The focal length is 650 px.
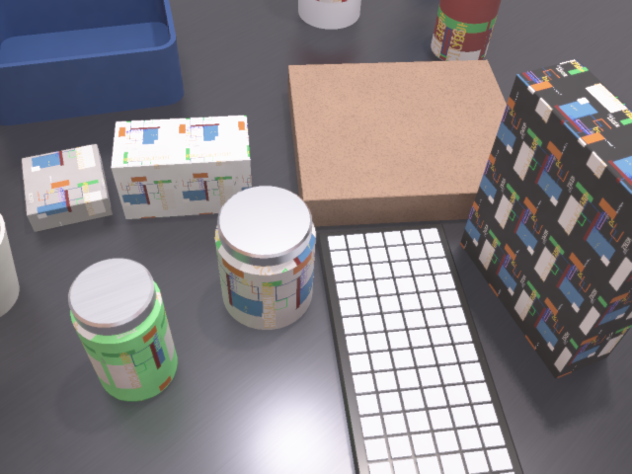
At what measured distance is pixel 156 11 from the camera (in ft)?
2.887

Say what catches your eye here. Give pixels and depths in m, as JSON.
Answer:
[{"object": "box", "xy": [180, 165], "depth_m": 0.623}, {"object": "jar", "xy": [266, 257], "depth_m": 0.513}, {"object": "keyboard", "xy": [411, 356], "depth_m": 0.566}]

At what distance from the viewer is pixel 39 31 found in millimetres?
863

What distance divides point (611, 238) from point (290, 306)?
0.865ft

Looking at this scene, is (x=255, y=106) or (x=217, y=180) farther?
(x=255, y=106)

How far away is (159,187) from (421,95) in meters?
0.318

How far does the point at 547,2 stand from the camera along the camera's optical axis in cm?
96.7

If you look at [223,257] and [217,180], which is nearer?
[223,257]

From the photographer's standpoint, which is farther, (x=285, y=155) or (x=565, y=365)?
(x=285, y=155)

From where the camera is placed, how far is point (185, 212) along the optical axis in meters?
0.676

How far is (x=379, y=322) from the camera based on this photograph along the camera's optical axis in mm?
587

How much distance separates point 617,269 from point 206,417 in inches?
13.36

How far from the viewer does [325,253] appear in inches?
25.12

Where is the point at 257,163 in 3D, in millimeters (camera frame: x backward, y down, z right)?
(-732, -83, -66)

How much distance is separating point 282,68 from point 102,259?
35.5 cm

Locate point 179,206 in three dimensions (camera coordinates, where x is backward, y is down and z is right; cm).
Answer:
(-66.8, -3.1, -14.0)

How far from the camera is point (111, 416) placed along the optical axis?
0.540 metres

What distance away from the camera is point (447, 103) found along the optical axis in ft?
2.446
